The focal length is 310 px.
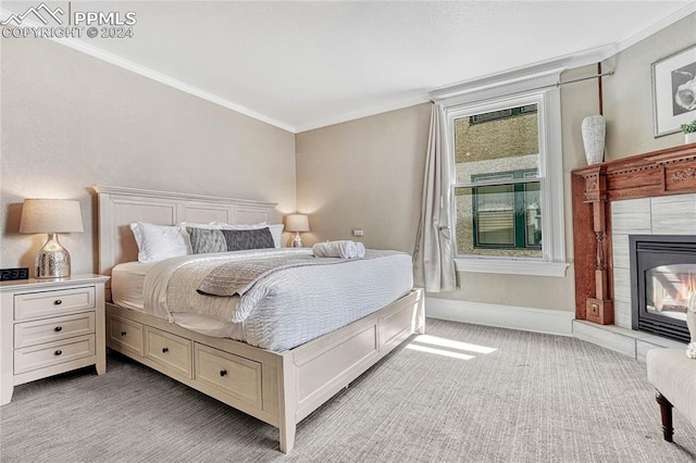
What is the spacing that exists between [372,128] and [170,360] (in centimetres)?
349

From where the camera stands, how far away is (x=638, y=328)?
266 cm

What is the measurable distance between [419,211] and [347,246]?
1820 mm

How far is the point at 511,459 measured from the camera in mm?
1434

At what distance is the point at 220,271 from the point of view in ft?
5.74

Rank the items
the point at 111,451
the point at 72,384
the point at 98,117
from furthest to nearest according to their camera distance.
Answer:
the point at 98,117 → the point at 72,384 → the point at 111,451

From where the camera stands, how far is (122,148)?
2.97 meters

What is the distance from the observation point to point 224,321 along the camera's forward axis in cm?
166

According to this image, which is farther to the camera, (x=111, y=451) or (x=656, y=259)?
(x=656, y=259)

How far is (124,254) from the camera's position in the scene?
2883mm

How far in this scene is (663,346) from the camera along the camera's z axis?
7.73ft

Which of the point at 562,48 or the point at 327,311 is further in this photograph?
the point at 562,48

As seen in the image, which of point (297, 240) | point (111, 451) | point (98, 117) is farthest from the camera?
point (297, 240)

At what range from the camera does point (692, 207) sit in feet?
7.59

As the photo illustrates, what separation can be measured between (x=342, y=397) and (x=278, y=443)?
1.73 ft

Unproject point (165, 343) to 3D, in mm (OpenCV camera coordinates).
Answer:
(-1237, 765, 2125)

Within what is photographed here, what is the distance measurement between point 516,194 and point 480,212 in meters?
0.42

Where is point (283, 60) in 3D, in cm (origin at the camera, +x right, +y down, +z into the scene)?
(-62, -165, 302)

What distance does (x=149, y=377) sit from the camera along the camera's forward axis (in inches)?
90.7

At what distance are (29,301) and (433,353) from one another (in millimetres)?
2958

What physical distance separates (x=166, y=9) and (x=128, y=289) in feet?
7.01

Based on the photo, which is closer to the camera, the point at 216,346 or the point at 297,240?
the point at 216,346

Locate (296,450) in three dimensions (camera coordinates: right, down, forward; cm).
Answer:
(-25, 106, 152)
